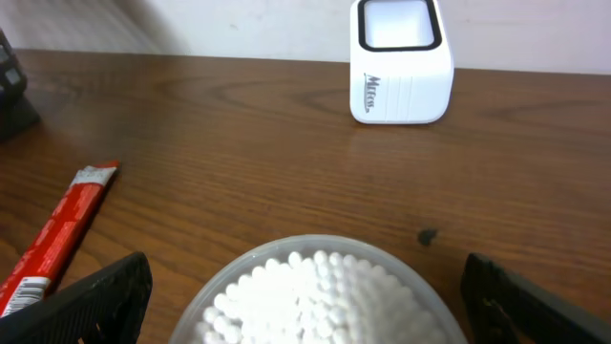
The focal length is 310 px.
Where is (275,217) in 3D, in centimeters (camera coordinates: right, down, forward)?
(-1.9, 3.3, 22.2)

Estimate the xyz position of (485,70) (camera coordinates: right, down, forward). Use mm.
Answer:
(222, -122, 373)

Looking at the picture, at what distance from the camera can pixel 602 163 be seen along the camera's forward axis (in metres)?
0.238

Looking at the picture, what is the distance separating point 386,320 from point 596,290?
0.513 feet

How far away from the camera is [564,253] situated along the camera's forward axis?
18.3 cm

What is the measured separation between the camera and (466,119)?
297mm

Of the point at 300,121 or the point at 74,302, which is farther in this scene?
the point at 300,121

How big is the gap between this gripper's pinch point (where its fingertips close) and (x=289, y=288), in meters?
0.005

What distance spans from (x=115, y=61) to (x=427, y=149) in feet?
1.609

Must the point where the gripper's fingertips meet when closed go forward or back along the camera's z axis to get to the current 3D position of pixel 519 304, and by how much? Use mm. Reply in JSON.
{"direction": "back", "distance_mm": 28}

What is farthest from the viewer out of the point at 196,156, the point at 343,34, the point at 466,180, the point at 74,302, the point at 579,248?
the point at 343,34

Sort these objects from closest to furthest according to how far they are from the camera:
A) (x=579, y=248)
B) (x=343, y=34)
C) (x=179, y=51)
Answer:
(x=579, y=248)
(x=343, y=34)
(x=179, y=51)

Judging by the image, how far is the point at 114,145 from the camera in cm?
30.9

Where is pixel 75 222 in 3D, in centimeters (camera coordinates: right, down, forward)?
(-16.2, 3.7, 22.0)

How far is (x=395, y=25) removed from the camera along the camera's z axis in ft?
0.968

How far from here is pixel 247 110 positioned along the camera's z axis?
343mm

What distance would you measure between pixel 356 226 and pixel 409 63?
0.151 meters

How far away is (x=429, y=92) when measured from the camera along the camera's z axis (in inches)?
10.72

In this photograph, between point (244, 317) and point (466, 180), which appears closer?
point (244, 317)

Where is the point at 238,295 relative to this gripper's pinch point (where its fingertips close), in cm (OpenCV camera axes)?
(-2.0, 0.4, 0.2)

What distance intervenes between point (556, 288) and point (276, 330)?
0.546 feet

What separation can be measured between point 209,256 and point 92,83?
1.241 feet

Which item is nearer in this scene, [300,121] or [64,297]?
[64,297]

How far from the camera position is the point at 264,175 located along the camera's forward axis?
258 mm

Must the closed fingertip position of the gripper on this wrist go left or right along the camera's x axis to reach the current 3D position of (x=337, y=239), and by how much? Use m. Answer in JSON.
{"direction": "right", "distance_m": 0.023}

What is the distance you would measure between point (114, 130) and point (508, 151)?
1.262 ft

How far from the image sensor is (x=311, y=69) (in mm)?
413
